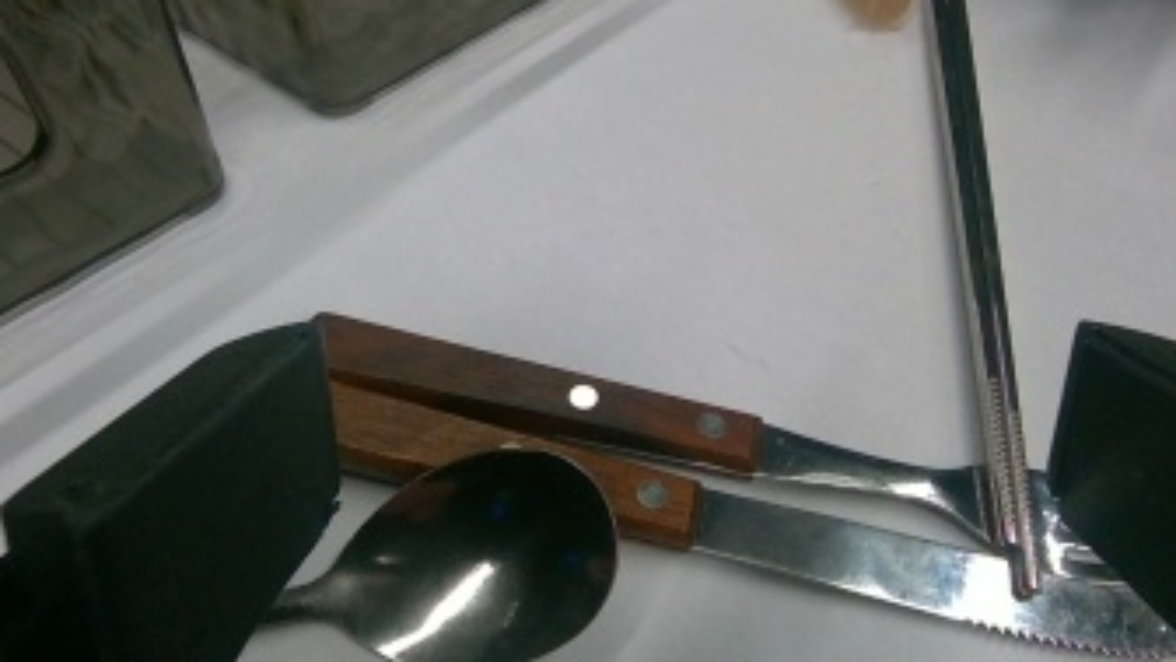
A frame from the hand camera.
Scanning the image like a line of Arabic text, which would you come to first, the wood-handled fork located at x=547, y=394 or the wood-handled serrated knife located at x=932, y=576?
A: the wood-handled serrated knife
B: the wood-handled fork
A
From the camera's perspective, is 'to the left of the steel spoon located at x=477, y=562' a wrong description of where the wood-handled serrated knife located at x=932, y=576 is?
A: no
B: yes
B
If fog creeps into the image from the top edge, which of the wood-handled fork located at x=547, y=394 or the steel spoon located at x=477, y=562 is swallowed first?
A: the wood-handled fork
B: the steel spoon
A
